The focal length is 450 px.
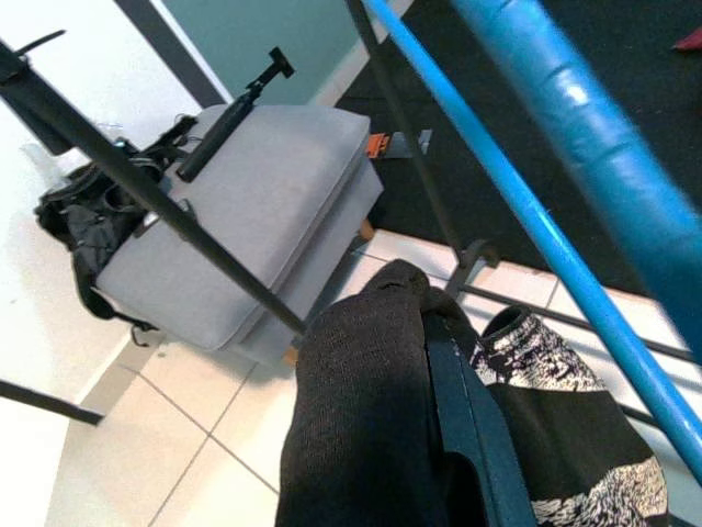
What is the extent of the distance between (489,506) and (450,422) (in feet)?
0.05

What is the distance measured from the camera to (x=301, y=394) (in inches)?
3.54

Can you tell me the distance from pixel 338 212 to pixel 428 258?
0.24 m

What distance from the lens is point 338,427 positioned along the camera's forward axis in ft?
0.25

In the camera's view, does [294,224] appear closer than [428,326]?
No

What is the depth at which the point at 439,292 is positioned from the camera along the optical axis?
0.13 metres

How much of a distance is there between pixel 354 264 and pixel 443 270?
22.7cm

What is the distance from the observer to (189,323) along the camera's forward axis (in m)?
0.69

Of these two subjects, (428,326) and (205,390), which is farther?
(205,390)

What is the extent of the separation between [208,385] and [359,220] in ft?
1.70

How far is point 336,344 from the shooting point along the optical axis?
9.1 cm

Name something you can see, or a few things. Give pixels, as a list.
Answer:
- blue bar (570, 143)

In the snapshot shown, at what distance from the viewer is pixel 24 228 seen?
0.88m

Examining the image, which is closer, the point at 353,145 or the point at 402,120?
the point at 402,120

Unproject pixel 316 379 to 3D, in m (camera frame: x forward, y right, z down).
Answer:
(0.088, -0.008, 0.025)

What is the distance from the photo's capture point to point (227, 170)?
2.893 ft

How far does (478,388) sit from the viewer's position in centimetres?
8.7

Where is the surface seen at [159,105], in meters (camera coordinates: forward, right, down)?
(1.043, -0.471, -0.356)
